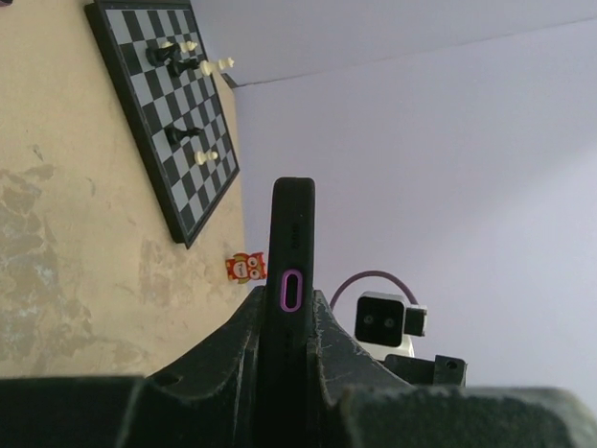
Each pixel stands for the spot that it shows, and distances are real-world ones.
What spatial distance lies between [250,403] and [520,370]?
2.718 ft

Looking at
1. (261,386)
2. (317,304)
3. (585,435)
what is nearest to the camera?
(585,435)

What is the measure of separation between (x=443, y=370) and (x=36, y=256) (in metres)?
0.336

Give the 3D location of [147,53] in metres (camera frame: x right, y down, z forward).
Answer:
(-0.194, -0.218, 0.533)

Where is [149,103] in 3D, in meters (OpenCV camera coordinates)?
(-0.188, -0.152, 0.526)

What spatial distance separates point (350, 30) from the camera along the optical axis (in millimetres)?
826

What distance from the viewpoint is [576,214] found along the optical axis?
0.796 m

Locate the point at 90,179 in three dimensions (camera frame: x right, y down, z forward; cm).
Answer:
(-21.2, -4.5, 42.5)

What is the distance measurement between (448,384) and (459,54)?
832 millimetres

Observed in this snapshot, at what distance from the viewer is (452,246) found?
825mm

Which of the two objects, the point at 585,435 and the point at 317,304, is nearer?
the point at 585,435

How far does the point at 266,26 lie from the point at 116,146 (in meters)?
0.460

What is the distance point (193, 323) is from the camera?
601 mm

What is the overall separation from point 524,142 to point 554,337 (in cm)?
39.4

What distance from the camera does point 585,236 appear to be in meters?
0.785

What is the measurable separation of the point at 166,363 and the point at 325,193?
501 millimetres

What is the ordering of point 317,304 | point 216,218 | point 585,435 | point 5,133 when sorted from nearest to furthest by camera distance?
1. point 585,435
2. point 317,304
3. point 5,133
4. point 216,218

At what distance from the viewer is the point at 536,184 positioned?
820 millimetres

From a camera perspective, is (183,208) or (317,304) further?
(183,208)

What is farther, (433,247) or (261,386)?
(433,247)

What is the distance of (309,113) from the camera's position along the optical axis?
944 mm

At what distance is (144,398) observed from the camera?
40 mm

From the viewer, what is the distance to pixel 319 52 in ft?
2.926
